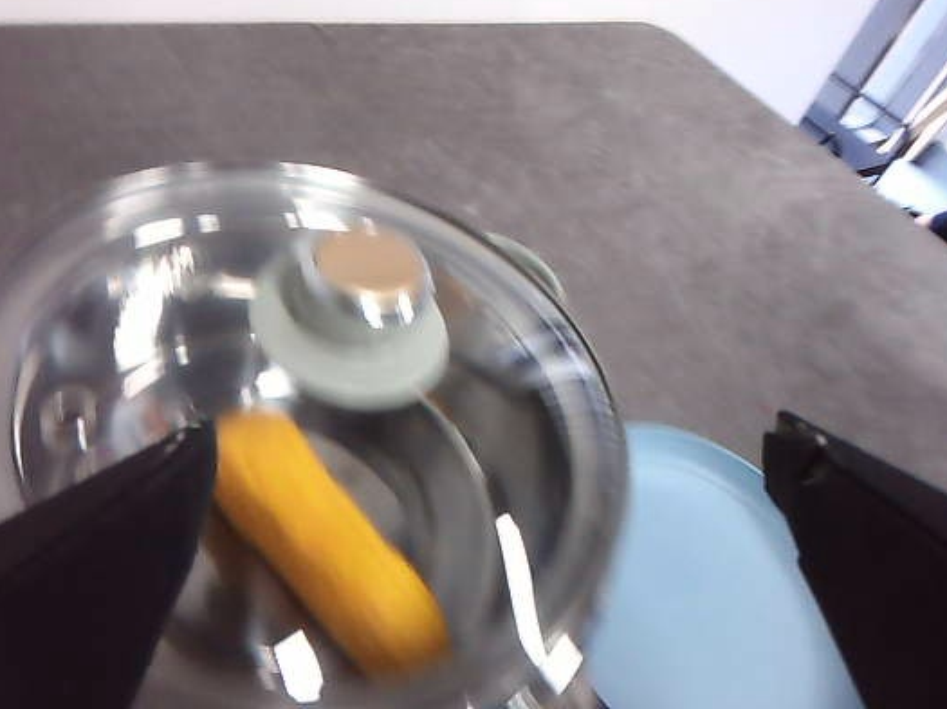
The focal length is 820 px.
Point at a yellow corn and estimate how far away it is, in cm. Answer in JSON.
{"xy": [329, 536], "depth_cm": 31.4}
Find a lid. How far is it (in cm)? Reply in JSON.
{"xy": [123, 278], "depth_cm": 32.7}
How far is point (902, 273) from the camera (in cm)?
81.9
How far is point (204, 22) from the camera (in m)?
0.734
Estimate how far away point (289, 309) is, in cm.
28.3
